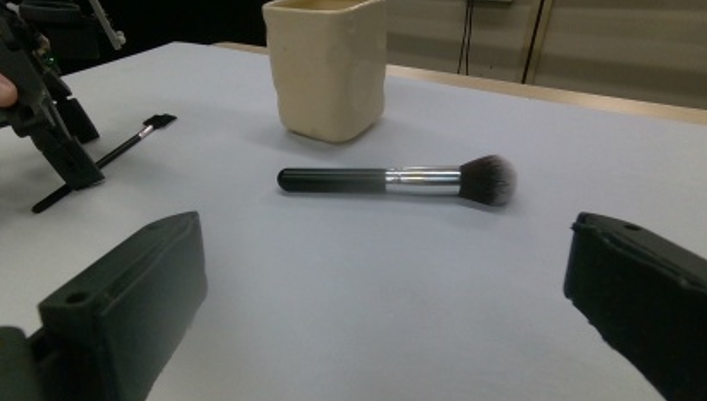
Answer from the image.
Question: How far away does the powder brush at (399, 179) sit from the point where this was shot?
Answer: 25.8 centimetres

Question: does the cream cup at (327, 66) sit further than 50 centimetres away from the lens
Answer: no

Question: Please give distance of point (162, 28) from the cream cup at (327, 66).
Answer: 104.5 centimetres

Question: Give me the direct distance from the powder brush at (399, 179) to point (320, 150).
Answer: 9.2 centimetres

